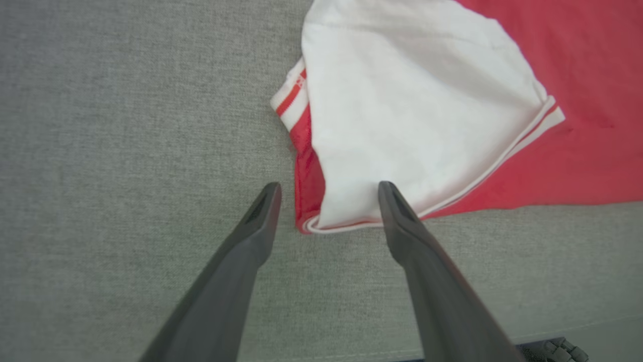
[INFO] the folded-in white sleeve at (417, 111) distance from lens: 13.0 cm.
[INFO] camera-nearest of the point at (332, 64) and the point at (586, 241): The point at (332, 64).
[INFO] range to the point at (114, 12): 11.5 cm.
